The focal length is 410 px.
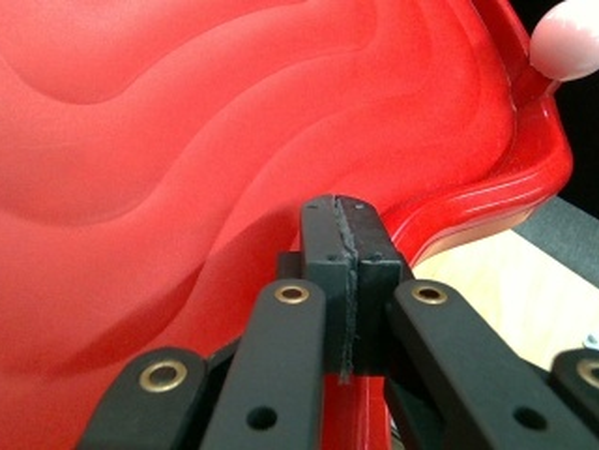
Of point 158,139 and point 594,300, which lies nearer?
point 158,139

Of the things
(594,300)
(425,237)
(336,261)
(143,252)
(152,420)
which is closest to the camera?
(152,420)

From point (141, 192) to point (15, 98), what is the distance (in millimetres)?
34

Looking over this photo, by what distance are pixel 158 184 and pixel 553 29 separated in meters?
0.161

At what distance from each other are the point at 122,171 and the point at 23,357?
4.9 centimetres

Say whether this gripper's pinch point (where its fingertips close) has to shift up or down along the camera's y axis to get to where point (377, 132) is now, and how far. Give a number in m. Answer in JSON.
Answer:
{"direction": "up", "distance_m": 0.040}

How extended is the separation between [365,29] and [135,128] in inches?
3.64

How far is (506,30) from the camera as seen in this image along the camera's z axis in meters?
0.183

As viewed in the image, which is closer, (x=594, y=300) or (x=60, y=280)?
(x=60, y=280)

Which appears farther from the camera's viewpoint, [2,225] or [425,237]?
[425,237]

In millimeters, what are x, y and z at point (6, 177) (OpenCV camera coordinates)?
(-66, -11, 90)

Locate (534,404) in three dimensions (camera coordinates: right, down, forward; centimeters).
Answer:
(2.9, 2.2, 5.1)

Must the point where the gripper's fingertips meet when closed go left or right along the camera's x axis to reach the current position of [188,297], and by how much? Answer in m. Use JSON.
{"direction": "left", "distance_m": 0.039}

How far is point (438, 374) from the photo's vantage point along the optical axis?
0.058 m

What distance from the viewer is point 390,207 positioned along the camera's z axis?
0.142 meters

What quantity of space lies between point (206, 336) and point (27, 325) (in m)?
0.041

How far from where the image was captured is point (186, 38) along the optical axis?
11.6cm

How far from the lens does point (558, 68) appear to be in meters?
0.165

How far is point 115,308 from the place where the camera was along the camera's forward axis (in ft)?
0.325

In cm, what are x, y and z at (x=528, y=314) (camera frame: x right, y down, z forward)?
(28.3, 11.0, 50.4)

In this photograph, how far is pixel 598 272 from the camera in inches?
58.27

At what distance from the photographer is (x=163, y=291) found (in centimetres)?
10.5

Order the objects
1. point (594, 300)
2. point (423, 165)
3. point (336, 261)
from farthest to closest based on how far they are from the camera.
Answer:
1. point (594, 300)
2. point (423, 165)
3. point (336, 261)

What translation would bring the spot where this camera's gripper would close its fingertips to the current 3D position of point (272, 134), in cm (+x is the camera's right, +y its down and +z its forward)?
(-1.7, -3.5, 1.5)

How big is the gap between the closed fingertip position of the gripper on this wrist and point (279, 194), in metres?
0.025

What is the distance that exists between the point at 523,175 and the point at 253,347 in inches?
4.90

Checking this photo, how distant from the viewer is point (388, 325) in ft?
0.265
